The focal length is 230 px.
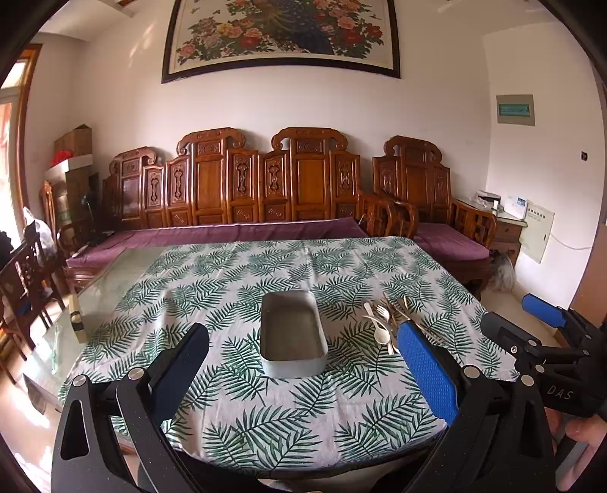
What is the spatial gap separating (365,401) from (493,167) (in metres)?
2.354

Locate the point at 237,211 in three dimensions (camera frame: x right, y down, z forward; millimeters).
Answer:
(-456, -323, 1547)

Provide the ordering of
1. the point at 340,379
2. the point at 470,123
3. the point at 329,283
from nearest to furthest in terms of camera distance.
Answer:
the point at 340,379 < the point at 329,283 < the point at 470,123

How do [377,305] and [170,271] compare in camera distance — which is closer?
[377,305]

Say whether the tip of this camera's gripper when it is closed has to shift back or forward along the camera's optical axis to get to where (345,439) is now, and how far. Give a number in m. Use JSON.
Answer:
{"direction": "forward", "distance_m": 0.146}

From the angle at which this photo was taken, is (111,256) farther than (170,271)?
Yes

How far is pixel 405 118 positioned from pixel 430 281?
143.0 cm

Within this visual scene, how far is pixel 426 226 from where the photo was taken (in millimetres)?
1490

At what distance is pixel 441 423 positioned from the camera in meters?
0.274

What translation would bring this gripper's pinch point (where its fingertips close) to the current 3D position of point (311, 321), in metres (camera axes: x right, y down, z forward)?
(0.019, 0.114, 0.404)

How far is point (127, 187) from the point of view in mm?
1424

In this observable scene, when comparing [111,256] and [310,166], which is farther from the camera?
[310,166]

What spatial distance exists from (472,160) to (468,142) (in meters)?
0.180

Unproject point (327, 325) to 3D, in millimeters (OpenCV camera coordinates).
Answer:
(57, 156, 526)

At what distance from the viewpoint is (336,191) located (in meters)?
1.563

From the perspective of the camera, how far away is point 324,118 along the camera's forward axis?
1435mm

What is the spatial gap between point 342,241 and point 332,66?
1.331m

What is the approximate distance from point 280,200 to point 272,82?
0.883m

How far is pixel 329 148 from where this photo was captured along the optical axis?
1486mm

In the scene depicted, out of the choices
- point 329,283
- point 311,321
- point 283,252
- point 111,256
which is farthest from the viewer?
point 111,256

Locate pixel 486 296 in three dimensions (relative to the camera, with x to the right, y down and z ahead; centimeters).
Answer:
(141.4, 29.7, 137.0)

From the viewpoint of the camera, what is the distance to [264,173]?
1.505 meters

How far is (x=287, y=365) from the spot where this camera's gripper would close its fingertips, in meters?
0.284

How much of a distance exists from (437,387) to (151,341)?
0.564 m

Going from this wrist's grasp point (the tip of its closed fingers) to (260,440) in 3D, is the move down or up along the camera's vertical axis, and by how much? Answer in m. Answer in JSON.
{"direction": "down", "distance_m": 0.246}

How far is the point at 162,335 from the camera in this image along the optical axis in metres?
0.452

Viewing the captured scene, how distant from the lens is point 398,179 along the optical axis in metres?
1.562
